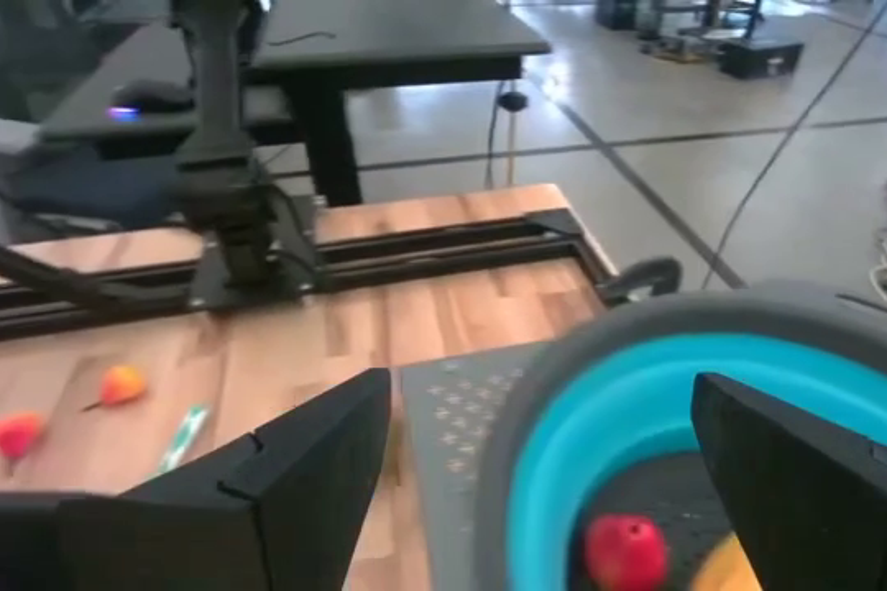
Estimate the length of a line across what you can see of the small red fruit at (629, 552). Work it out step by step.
Real size ≈ 3.1 cm
Edges: (583, 552), (667, 552)
Size in the image = 667 − 583 = 84 px
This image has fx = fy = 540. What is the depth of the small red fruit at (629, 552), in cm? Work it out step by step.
Distance = focal length × real size ÷ size in the image = 540 × 3.1 ÷ 84 = 19.9 cm
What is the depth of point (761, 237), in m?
2.252
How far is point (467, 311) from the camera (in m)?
0.570
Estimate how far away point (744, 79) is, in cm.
387.1
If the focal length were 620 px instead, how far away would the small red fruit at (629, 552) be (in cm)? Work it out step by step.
Distance = focal length × real size ÷ size in the image = 620 × 3.1 ÷ 84 = 22.9 cm
